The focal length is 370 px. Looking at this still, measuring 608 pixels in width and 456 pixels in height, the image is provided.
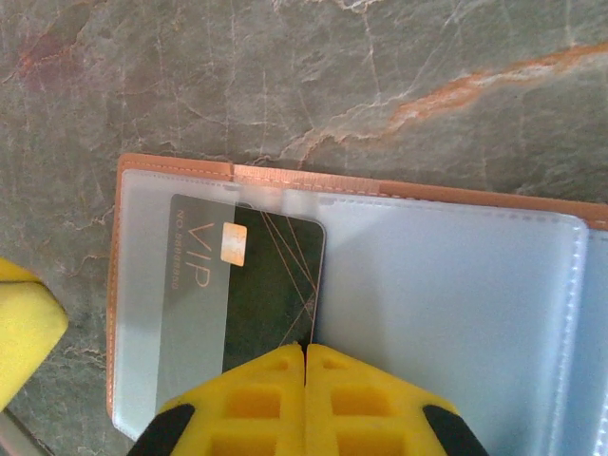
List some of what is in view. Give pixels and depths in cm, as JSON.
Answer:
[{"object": "card holder", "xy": [285, 178], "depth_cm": 10.0}, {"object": "black VIP card", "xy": [275, 286], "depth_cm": 9.9}]

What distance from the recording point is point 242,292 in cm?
10.4

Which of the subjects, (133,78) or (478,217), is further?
(133,78)

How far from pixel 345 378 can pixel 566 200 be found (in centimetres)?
5.4

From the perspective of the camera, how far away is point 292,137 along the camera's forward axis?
10.1 cm

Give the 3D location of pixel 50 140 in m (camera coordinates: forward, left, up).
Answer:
(0.169, 0.118, 0.039)

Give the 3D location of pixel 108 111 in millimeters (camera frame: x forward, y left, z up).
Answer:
(144, 78, 44)

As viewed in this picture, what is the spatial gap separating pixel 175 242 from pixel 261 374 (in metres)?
0.061

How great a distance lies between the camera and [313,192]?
0.312 feet

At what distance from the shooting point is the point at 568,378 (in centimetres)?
6.7

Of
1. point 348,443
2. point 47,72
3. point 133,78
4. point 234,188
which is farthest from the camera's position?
point 47,72

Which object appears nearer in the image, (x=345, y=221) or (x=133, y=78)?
(x=345, y=221)

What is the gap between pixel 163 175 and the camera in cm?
12.4

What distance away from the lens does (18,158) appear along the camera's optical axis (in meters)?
0.186

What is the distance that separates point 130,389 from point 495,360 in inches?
4.98

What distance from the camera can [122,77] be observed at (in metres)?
0.139

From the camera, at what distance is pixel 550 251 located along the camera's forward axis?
0.068 meters

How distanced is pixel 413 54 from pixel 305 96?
29 millimetres
